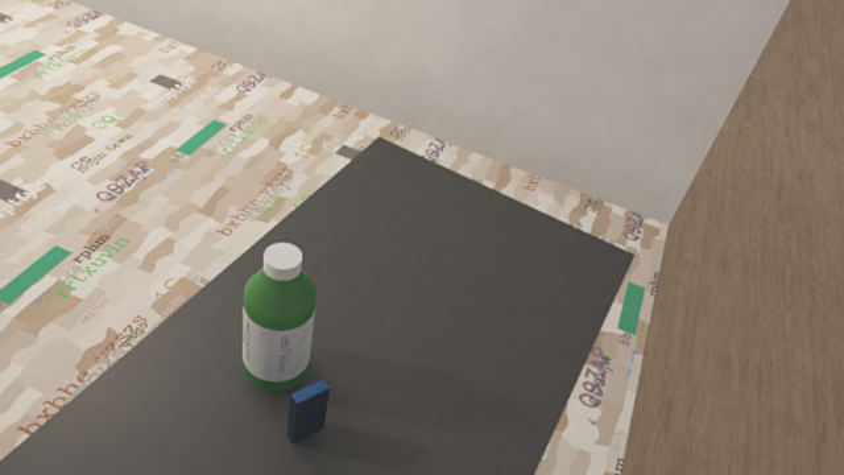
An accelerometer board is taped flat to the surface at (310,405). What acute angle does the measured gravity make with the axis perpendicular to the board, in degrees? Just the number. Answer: 89
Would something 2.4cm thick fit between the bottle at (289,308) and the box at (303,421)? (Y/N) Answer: Y
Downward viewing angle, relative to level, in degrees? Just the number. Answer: 41
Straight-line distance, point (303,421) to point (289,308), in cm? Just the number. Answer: 9.7
